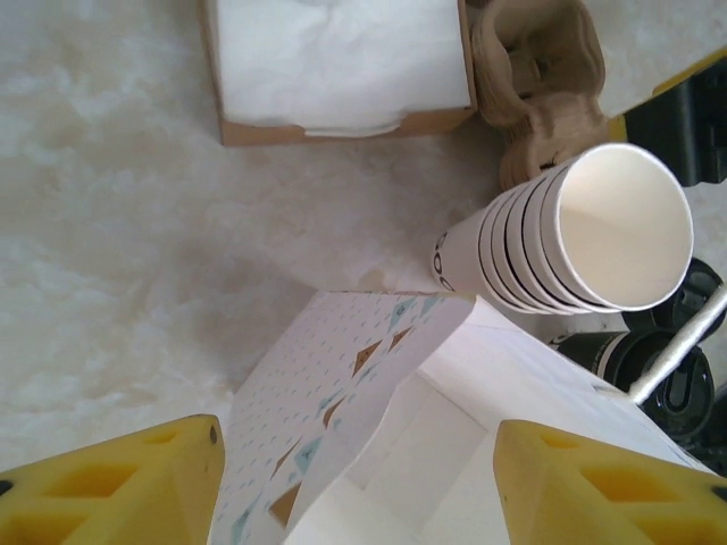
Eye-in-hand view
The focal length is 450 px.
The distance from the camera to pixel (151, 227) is 36 centimetres.
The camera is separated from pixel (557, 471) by 7 centimetres.
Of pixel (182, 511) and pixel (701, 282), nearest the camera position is pixel (182, 511).
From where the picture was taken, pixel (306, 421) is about 16 centimetres away.
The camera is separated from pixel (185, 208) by 36 centimetres.
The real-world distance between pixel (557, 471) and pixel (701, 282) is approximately 46 centimetres.
